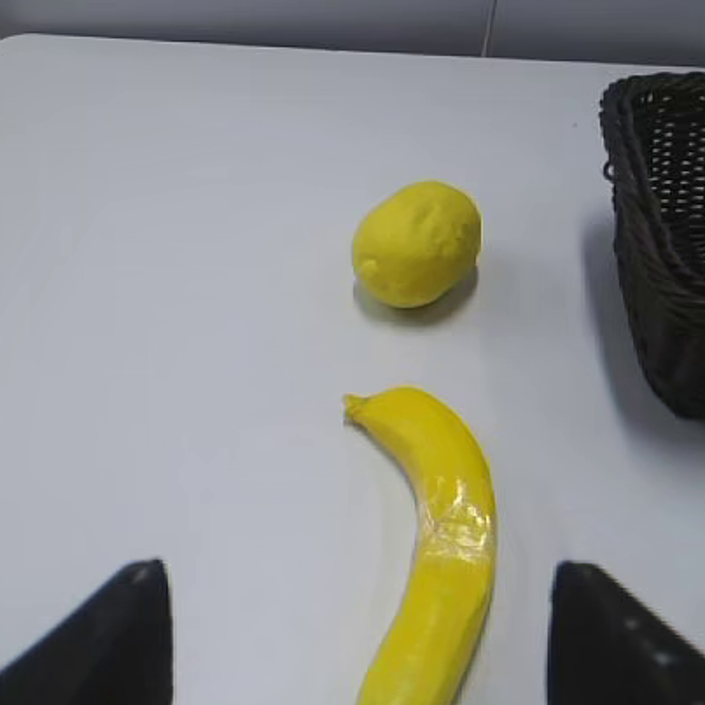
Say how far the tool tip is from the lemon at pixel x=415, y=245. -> ~0.339m
